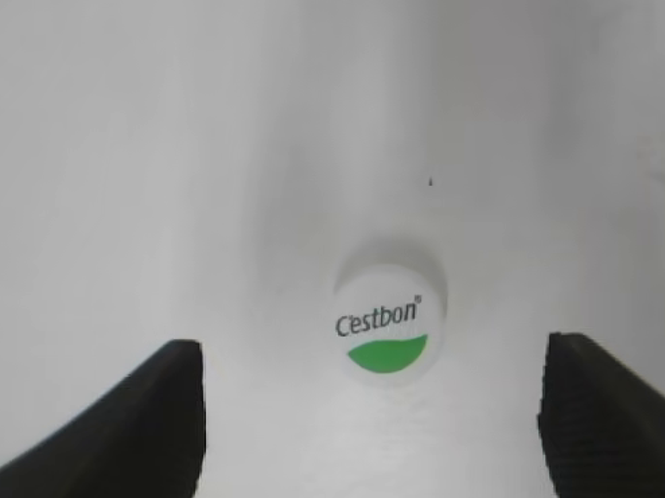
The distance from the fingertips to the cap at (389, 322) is 0.048 m.
